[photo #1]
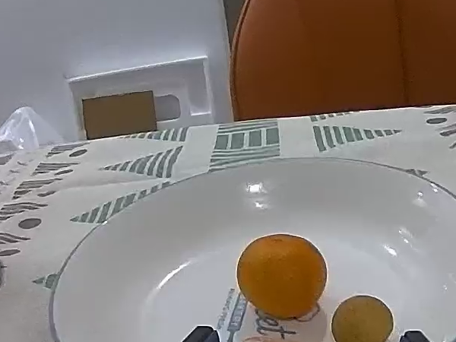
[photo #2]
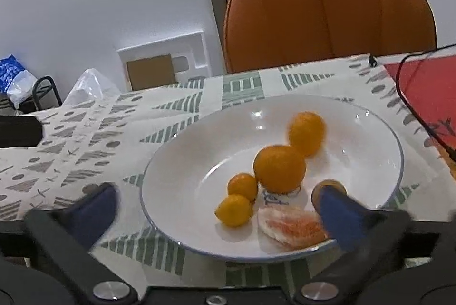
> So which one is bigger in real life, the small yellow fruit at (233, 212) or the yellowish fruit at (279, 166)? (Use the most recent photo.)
The yellowish fruit
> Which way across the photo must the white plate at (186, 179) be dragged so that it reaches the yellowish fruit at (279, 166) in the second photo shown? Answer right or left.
Right
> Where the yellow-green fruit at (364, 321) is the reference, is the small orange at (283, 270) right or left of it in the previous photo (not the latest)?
Left
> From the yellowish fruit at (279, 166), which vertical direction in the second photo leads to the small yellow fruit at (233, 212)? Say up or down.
Down
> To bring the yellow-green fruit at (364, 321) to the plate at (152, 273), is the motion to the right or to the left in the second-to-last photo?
Left
